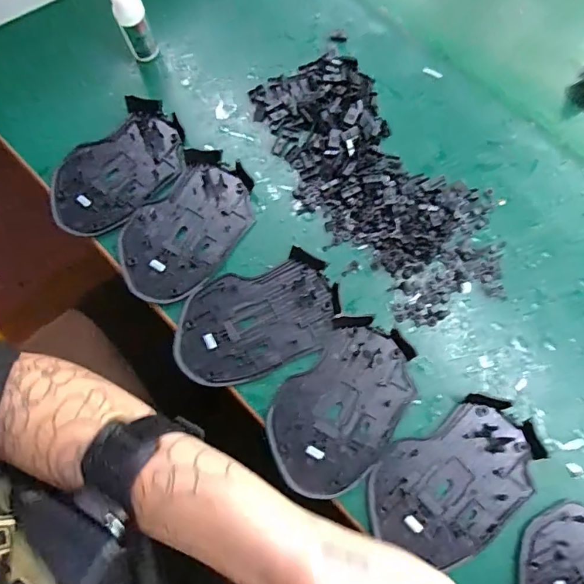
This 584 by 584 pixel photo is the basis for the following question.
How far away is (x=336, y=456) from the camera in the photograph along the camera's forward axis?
29.1 cm

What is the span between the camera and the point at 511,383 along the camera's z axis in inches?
11.91

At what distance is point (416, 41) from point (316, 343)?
266mm

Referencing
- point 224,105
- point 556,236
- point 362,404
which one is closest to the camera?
point 362,404

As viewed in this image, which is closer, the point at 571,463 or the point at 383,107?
the point at 571,463

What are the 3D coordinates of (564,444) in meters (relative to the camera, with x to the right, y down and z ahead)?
(0.171, 0.096, 0.293)

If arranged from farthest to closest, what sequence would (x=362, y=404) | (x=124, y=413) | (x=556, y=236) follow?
(x=556, y=236) > (x=362, y=404) > (x=124, y=413)

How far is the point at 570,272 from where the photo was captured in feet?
1.06

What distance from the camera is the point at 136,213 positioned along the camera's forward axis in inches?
13.48

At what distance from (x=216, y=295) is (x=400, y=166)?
163 mm

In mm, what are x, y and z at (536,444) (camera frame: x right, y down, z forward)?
(150, 94, 285)

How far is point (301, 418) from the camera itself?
29.9 centimetres

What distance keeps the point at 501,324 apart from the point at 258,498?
0.20 m

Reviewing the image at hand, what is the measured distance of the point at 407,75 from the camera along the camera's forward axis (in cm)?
37.3

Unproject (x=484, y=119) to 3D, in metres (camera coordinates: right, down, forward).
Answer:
(0.144, -0.129, 0.356)

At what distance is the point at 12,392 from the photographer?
0.28m

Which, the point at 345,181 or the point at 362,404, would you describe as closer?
the point at 362,404

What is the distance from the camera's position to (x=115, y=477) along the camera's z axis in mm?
248

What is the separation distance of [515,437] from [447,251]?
0.421 ft

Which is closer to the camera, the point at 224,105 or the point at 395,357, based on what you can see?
the point at 395,357

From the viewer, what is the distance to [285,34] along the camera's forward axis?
392 mm

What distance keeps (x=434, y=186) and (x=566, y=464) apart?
202mm

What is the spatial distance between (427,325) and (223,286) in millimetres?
143
